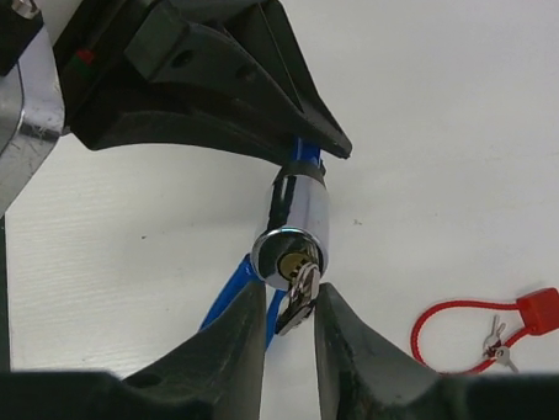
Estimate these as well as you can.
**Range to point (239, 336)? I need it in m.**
Maybe 0.098 metres.

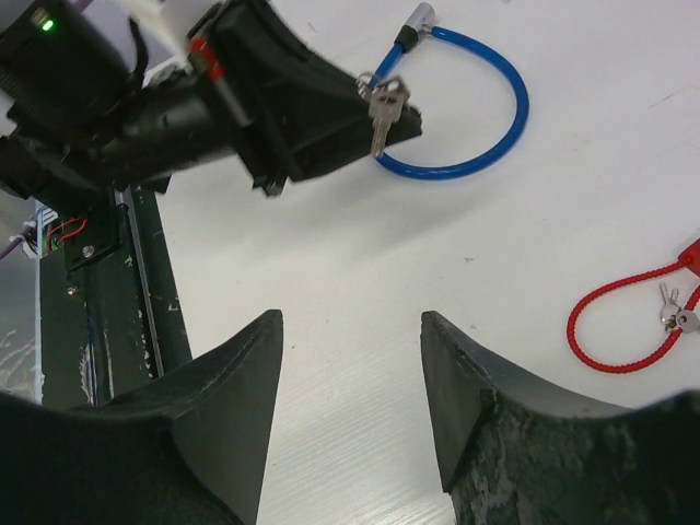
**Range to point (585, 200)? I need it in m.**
Maybe 0.366 metres.

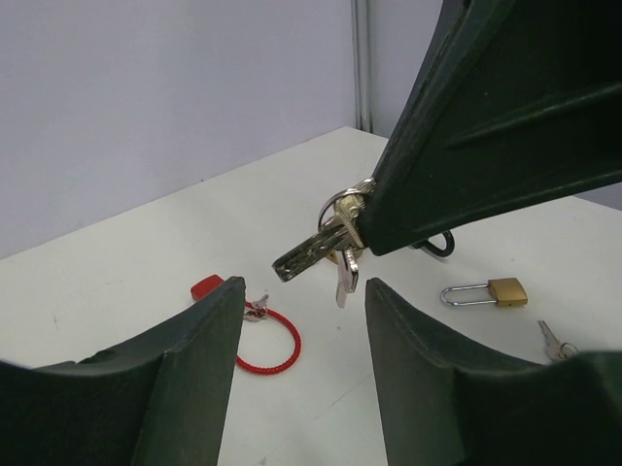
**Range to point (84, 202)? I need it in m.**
Maybe 0.541 metres.

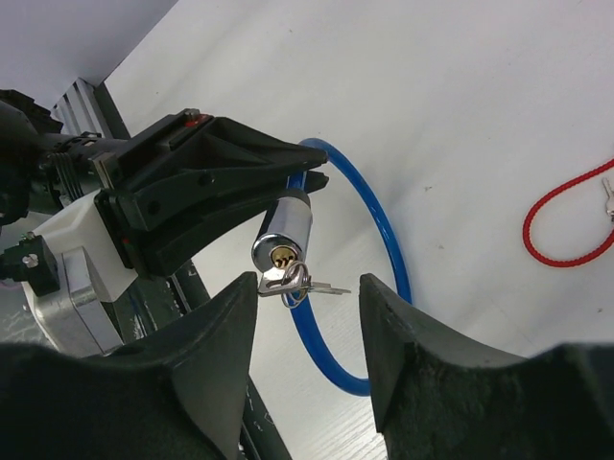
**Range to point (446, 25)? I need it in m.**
Maybe 0.410 metres.

